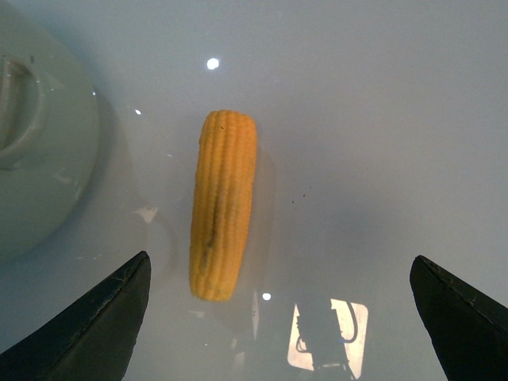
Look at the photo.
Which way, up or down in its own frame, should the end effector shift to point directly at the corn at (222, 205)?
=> Down.
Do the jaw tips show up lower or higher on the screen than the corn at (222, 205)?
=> Lower.
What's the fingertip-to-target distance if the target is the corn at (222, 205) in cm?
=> 14.8 cm.
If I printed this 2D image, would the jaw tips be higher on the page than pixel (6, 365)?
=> Yes.
